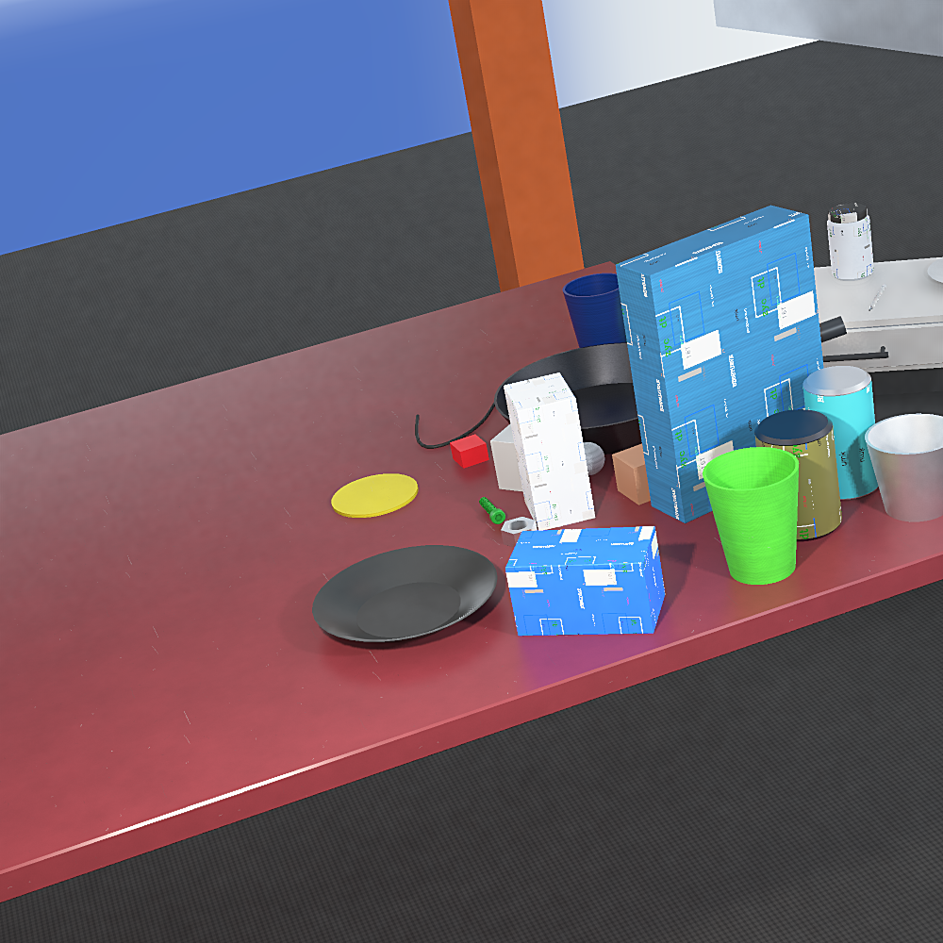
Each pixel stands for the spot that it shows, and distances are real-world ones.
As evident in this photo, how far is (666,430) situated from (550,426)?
11.7 centimetres

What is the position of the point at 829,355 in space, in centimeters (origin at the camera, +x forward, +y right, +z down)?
(305.4, 61.6, -20.1)

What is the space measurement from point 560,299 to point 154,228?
375.2 cm

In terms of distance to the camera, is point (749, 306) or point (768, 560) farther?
point (749, 306)

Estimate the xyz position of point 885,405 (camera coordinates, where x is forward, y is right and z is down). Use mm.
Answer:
(3092, 723, -114)

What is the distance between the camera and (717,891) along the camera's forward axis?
2.43 m

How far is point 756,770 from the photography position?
2660 millimetres

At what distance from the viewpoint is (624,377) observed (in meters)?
2.12

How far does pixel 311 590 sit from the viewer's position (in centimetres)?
179.7

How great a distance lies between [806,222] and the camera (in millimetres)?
1751

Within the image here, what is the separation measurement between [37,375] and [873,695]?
279.9 centimetres

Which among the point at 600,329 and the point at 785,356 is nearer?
the point at 785,356

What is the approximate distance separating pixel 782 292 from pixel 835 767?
109.3 centimetres

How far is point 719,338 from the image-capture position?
1.74 m

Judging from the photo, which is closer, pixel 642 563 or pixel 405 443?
pixel 642 563

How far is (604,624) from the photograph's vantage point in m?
1.61

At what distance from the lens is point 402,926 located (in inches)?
97.68

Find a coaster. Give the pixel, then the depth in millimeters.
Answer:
[374, 495], 1963 millimeters
